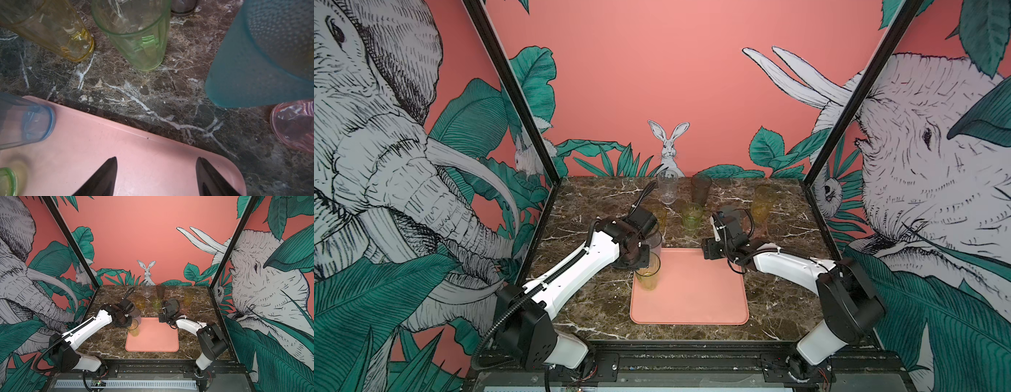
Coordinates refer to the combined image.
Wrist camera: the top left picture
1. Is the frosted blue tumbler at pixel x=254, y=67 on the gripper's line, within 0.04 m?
Nope
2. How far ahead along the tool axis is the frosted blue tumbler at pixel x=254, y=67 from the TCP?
I'd say 7 mm.
